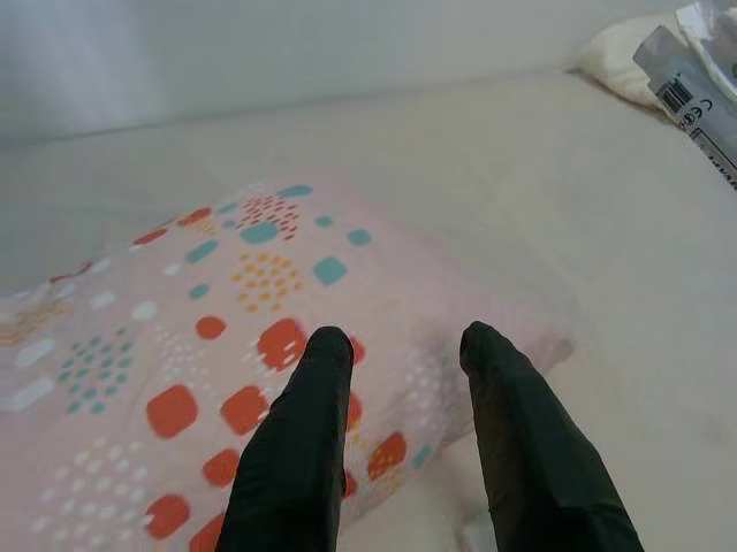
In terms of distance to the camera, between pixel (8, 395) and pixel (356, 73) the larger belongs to pixel (356, 73).
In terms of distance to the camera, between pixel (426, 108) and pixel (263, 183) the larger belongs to pixel (426, 108).
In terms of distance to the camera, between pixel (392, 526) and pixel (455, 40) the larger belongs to pixel (455, 40).
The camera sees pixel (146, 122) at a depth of 34 in.
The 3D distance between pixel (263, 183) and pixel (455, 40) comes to 24 in.
